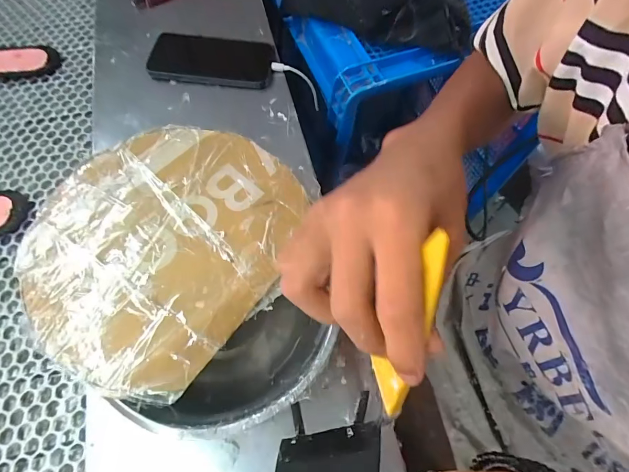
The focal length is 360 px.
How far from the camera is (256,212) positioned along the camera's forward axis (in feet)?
1.008

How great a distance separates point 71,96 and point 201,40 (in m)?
0.190

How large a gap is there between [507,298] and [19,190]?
1.740 ft

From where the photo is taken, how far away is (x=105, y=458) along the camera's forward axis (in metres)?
0.288

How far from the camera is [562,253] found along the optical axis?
263 millimetres

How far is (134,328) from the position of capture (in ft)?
0.861

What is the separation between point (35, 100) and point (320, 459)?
0.554 metres

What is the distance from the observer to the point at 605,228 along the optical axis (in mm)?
212

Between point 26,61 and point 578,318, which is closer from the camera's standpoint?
point 578,318

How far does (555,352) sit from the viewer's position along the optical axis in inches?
11.16

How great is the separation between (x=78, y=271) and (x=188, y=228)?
0.086m

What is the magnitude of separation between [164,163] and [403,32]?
37.5cm

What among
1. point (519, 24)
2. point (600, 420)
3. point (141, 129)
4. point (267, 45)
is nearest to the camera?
point (600, 420)

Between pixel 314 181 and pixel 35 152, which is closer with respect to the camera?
pixel 314 181

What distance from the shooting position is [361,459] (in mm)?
214

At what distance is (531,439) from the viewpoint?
36.2 centimetres

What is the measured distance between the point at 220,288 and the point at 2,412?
0.797 ft

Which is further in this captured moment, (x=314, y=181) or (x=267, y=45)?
(x=267, y=45)

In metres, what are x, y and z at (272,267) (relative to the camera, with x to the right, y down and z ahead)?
(-0.033, 0.025, 0.288)

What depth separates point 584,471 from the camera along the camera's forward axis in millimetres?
328

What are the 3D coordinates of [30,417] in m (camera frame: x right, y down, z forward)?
(-0.253, 0.161, 0.323)

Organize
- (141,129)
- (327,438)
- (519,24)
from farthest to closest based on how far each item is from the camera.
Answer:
(141,129) → (519,24) → (327,438)

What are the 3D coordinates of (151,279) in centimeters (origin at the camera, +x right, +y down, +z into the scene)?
(-12.5, 3.4, 27.8)
